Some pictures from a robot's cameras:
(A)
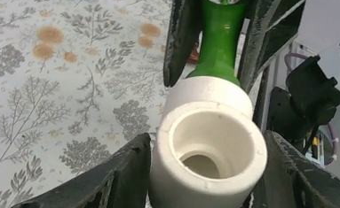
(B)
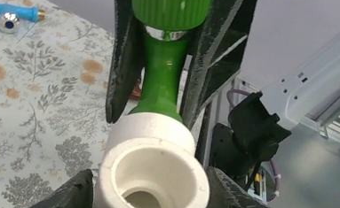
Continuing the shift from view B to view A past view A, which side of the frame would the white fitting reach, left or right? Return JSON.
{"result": "right"}

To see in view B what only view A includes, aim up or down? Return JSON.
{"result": "down"}

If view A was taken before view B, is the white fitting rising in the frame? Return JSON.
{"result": "no"}

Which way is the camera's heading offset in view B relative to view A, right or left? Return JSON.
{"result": "right"}

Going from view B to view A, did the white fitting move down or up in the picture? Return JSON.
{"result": "up"}

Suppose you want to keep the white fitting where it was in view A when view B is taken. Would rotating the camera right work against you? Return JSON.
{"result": "yes"}

